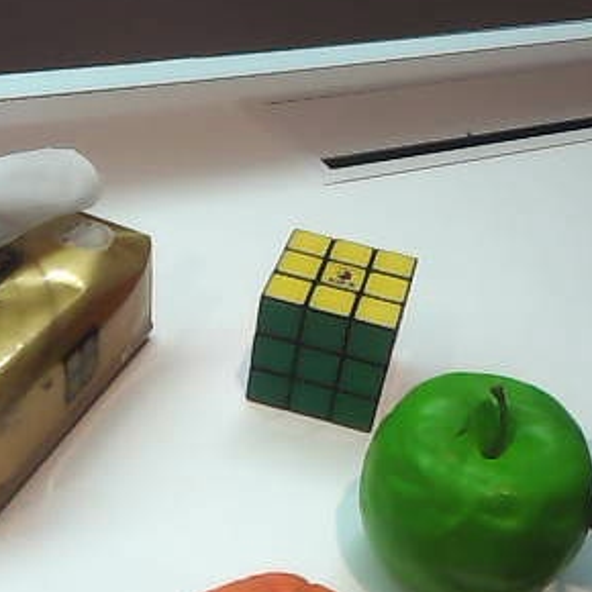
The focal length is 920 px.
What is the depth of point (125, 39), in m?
0.595
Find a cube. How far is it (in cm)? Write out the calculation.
Position in the image: (335, 294)
Opposite edges: (303, 412), (349, 241)
Apparent size = √((349 − 303)² + (412 − 241)²) = 177 px
Real size ≈ 7.8 cm
Depth = focal length × real size ÷ apparent size = 920 × 7.8 ÷ 177 = 40.5 cm
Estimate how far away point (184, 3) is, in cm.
59.8
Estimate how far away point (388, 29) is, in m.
0.686
